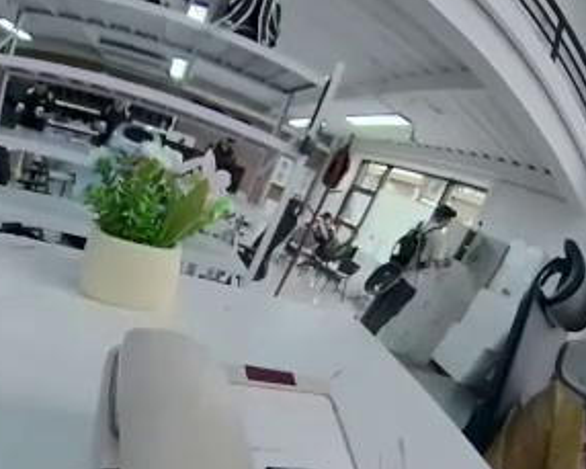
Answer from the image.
| point (195, 41) z-depth | 1.7 metres |
| far object point (437, 179) vs point (210, 193) | Point (437, 179) |
| pot (x, y) | (134, 263) |
